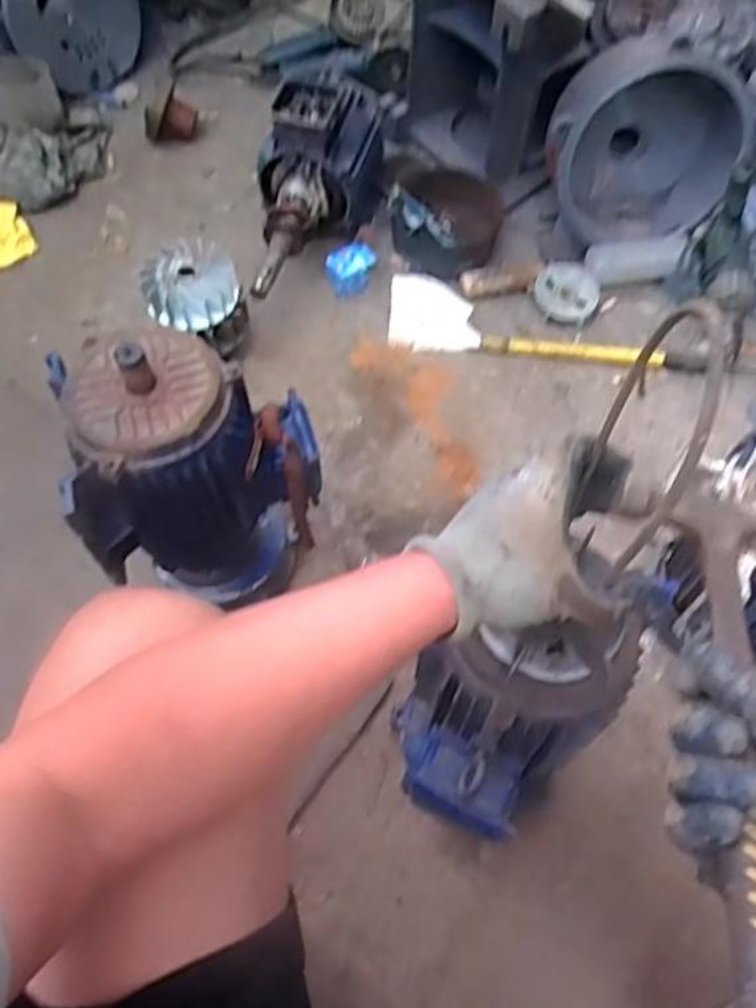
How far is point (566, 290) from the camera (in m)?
1.263
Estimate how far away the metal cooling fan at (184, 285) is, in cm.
108.6
